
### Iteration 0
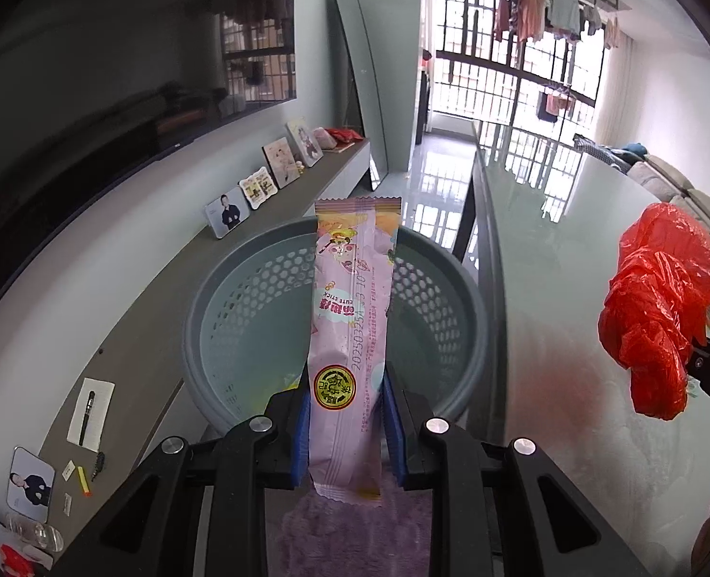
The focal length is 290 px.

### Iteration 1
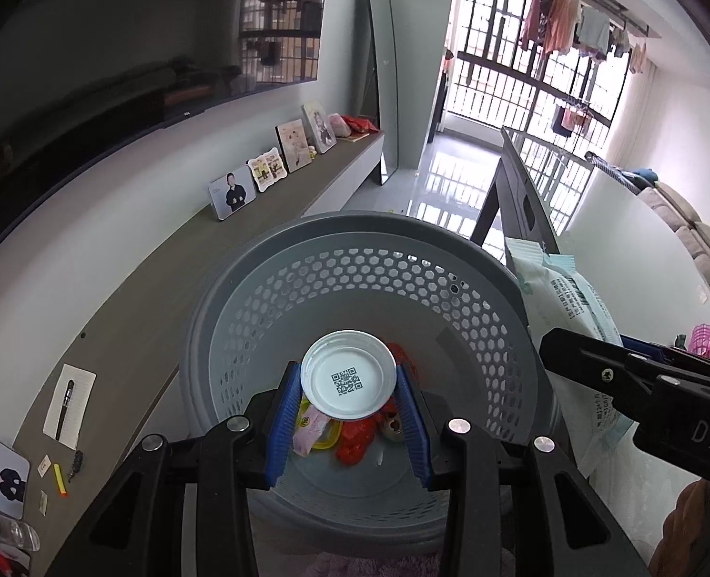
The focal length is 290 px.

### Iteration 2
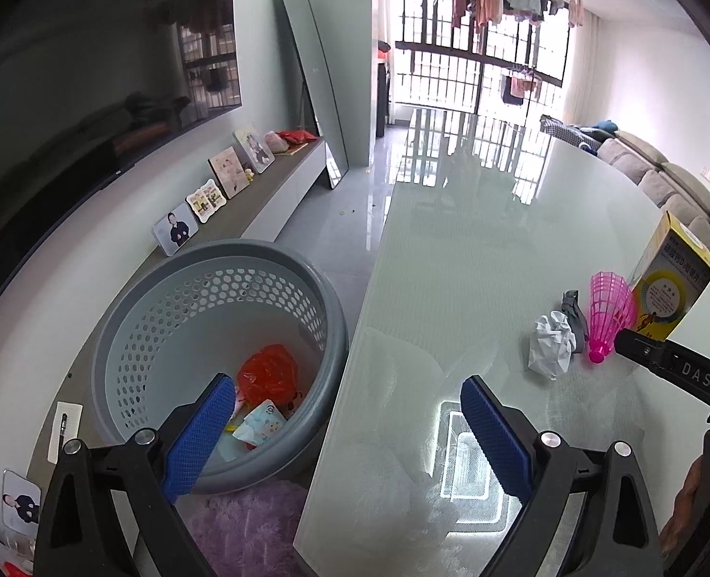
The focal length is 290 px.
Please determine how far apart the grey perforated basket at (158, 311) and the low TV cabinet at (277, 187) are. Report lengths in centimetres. It comes to 93.9 cm.
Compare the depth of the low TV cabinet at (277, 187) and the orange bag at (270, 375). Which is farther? The low TV cabinet, it's more distant.
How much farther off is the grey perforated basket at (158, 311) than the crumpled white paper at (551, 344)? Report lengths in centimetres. It's 12.8 cm farther away.
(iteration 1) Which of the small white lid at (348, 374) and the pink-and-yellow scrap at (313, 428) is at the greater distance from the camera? It would be the pink-and-yellow scrap.
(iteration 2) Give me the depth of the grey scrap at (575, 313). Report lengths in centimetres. Approximately 19.1 cm.
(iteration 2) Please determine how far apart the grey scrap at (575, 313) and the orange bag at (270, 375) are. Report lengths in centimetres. It comes to 35.8 cm.
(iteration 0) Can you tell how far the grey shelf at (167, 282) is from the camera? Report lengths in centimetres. Its depth is about 69.4 cm.
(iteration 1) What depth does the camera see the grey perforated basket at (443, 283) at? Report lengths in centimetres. It's about 27.3 cm away.
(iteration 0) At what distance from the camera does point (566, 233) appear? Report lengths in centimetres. Its depth is about 29.3 cm.
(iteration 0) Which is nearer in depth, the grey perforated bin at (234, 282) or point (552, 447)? Point (552, 447) is closer.
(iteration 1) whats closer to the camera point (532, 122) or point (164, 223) Point (164, 223) is nearer the lens.
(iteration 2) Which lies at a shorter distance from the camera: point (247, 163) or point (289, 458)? Point (289, 458), it seems.
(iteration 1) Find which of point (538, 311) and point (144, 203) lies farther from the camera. I'd go with point (144, 203).
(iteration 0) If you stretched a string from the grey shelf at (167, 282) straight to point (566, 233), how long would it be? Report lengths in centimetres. Estimated: 88.4 cm.
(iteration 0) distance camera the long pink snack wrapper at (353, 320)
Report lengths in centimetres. About 10.4 cm from the camera.
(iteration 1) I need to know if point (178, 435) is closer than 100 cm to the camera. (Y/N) Y
